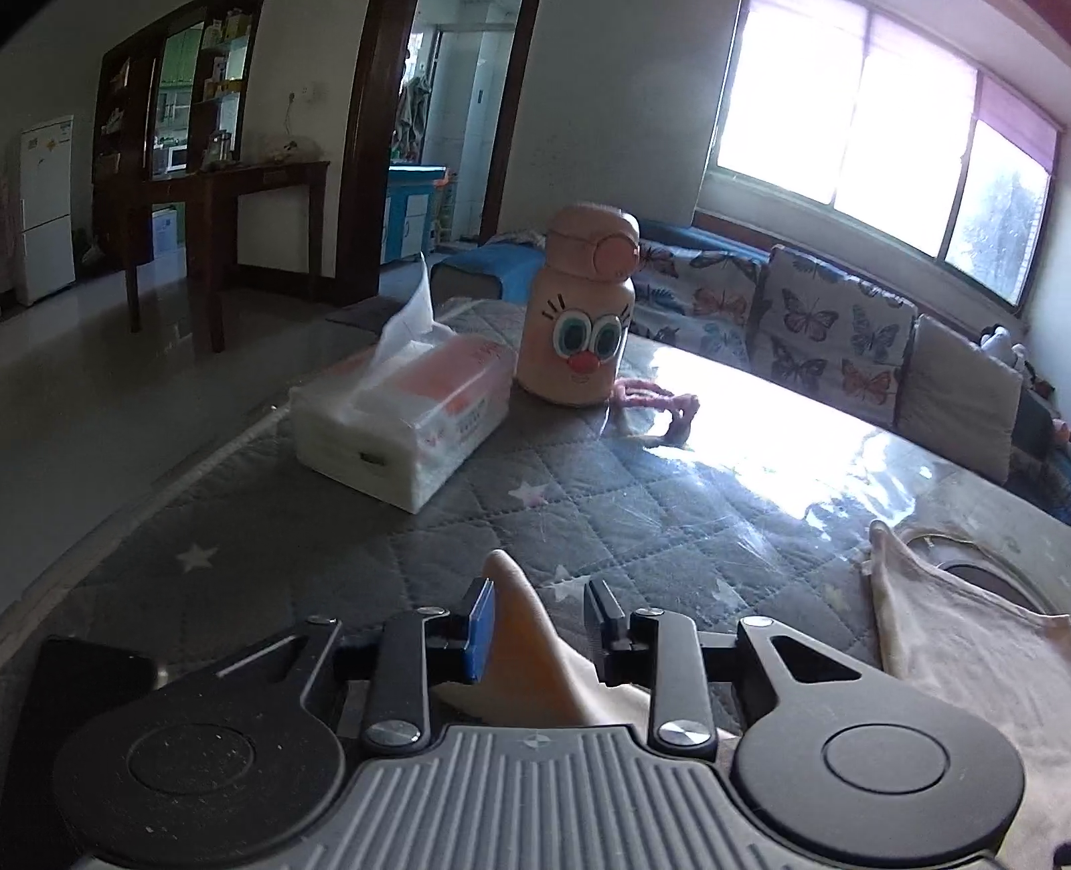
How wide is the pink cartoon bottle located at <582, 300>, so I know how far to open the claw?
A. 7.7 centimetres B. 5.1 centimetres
A
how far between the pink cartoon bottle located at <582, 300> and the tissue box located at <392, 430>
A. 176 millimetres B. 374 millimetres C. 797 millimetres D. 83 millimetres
A
